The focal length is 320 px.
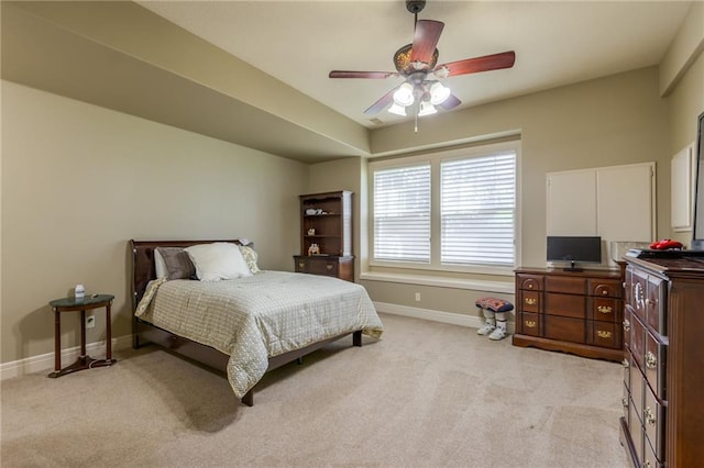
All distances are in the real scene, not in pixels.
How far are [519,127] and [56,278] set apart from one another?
504 centimetres

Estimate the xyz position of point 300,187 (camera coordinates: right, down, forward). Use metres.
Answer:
(-0.89, -0.81, 5.53)

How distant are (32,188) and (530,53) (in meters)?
4.56

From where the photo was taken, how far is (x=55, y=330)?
8.83 feet

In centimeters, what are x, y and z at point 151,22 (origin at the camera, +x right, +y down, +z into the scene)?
(-148, -156, 235)

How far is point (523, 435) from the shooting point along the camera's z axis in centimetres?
188

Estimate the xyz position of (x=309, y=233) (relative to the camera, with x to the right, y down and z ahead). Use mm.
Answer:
(-720, -9, 5430)

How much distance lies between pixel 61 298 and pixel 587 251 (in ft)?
16.8

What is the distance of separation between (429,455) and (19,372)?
3.36 meters

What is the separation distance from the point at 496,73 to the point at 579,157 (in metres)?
1.30

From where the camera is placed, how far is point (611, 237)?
327 cm

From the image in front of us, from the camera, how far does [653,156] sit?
3098 millimetres

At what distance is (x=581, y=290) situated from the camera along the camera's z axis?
307 centimetres

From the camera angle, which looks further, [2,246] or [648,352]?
[2,246]

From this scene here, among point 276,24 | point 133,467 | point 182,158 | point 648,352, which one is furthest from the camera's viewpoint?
point 182,158

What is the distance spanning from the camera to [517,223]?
398 centimetres

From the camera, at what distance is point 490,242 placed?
419 centimetres

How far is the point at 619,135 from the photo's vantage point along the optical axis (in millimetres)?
3248

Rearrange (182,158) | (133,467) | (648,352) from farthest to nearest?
1. (182,158)
2. (133,467)
3. (648,352)

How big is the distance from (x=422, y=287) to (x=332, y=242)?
163 centimetres

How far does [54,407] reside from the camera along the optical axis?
2.19 metres

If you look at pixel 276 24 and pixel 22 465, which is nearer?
pixel 22 465

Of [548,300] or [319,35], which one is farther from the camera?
[548,300]
